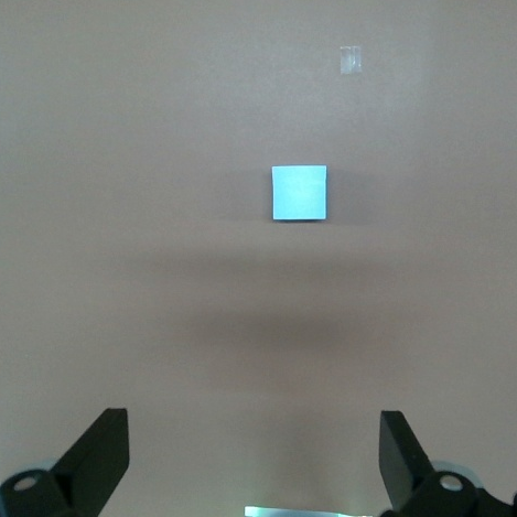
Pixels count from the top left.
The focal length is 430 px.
**How far does the camera sit from the light blue block near <299, 183>? No need to be exact.**
20 in

**width check, the light blue block near <299, 183> vs 1 in: is it wider**
Yes

